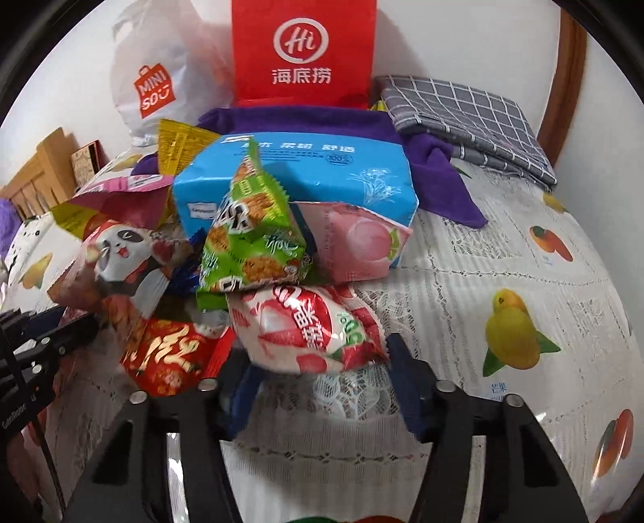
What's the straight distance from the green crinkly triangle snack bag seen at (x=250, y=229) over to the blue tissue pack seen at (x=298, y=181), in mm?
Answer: around 49 mm
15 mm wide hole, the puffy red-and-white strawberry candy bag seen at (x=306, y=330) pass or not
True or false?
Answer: false
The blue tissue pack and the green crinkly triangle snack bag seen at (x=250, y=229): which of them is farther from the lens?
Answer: the blue tissue pack
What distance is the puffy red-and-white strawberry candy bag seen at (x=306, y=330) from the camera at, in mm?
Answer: around 98 mm
